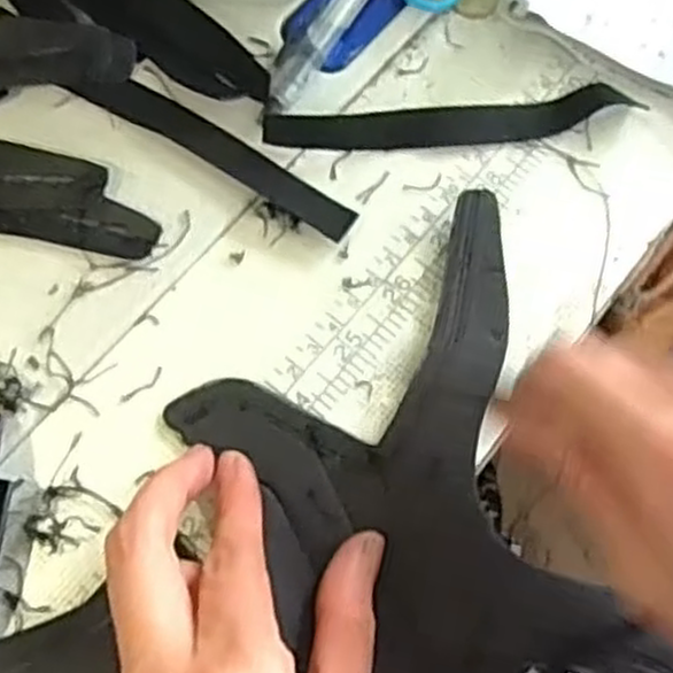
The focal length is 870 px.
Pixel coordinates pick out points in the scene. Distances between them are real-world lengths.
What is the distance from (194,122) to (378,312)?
92mm

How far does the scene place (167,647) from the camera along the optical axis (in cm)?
21.0

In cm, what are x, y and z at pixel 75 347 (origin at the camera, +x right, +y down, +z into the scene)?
(-8.2, 0.3, 28.6)

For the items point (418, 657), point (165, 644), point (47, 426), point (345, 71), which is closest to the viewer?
point (165, 644)

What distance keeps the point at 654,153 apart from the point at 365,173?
0.336 ft

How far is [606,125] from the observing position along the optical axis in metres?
0.30

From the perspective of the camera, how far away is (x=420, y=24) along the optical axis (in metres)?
0.32

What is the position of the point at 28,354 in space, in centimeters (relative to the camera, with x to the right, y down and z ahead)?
(-9.6, 0.5, 28.4)

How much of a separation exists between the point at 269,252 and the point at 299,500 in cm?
8.2

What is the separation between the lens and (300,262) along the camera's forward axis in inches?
11.59

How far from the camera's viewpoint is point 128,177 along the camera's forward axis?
29.6cm

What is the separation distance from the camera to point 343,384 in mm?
282

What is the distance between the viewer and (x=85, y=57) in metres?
0.30

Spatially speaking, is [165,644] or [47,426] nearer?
[165,644]

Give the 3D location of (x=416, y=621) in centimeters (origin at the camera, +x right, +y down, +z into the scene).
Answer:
(2.3, 8.2, 25.9)

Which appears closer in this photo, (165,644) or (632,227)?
(165,644)

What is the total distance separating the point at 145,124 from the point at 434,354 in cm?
12.6

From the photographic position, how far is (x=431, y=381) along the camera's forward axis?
10.85 inches

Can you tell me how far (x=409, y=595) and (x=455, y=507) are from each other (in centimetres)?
2.9

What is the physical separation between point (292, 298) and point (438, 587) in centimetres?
10.1

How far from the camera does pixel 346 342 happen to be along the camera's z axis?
0.29m

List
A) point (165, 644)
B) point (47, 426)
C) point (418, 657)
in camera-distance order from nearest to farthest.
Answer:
point (165, 644), point (418, 657), point (47, 426)

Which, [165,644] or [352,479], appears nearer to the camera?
[165,644]
